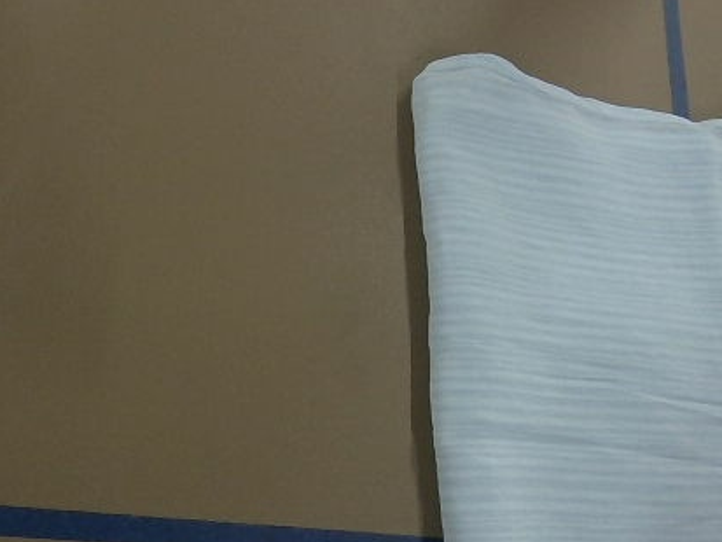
1. Say the depth of the point at [457, 210]. Answer in a sentence.
Along the camera's viewing axis, the point at [457, 210] is 14.1 inches out.
2. How far from the point at [539, 310] is the point at [605, 446]? Answer in a sentence.
Measured point to point, the point at [605, 446] and the point at [539, 310] are 2.5 inches apart.
3. How far is the point at [539, 310] from me, looking through this camera? Answer in a sentence.
The range from the camera to the point at [539, 310] is 14.1 inches.
4. From this vantage point, how far off is the point at [130, 310]? Answer in a sentence.
The estimated depth of the point at [130, 310] from the camera is 12.0 inches.
5. Calculate the distance from the point at [717, 434] to the point at [457, 210]. Answer in a sentence.
The distance of the point at [717, 434] from the point at [457, 210] is about 6.0 inches.
6. Tell me the distance from the viewpoint to the point at [684, 474]. Answer in a sentence.
The camera is separated from the point at [684, 474] by 14.2 inches.
7. How far back from the lens is the point at [605, 446]? Tell me briefly.
The camera depth at the point at [605, 446] is 13.8 inches.
